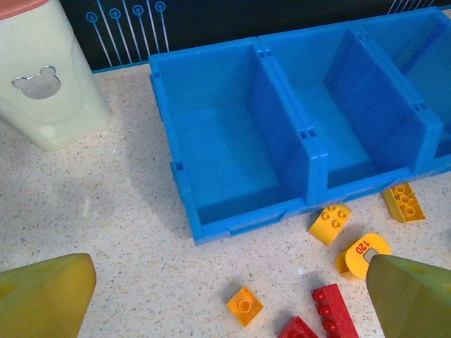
Measured only along the gripper's pointing direction, how far away from the fingertips is the beige bottle at (52,100)? Answer in cm.
27.6
Does the hand have to go higher or lower in its camera image to point at the orange square lego at (244,305)?
down
Give me the side offset to the blue tray at (289,123), measured from the fingertips. Answer in cm.
6.9 right
I need to line up with the orange square lego at (244,305). How far sideways? Answer in cm.
1.8 right
lateral delta fingertips to the yellow block at (328,225)
Answer in cm.
12.8 right
